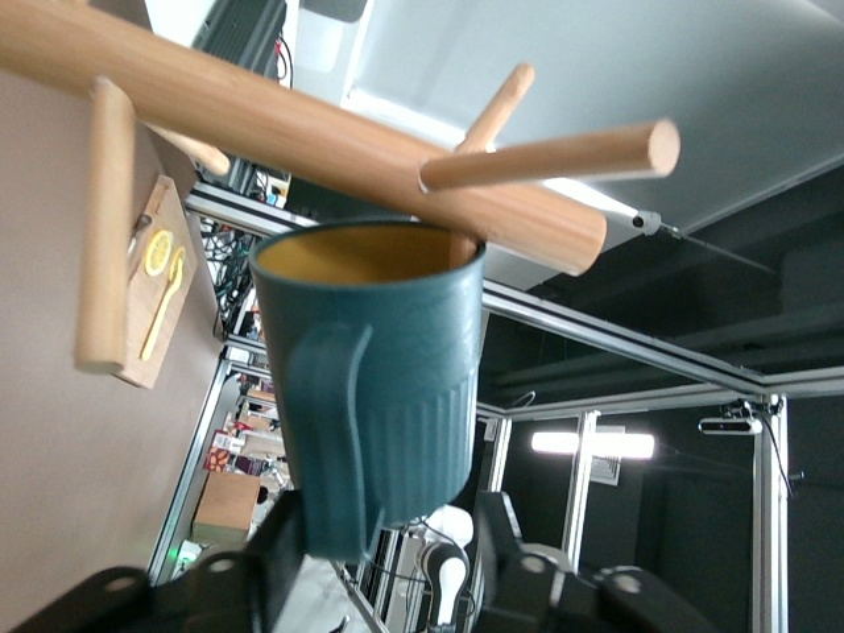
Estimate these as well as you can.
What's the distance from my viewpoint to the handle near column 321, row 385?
I'd estimate 115 mm.

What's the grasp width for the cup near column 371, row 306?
I'd put it at 55 mm.

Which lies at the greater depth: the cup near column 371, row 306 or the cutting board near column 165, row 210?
The cutting board is more distant.

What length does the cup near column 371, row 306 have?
around 97 mm

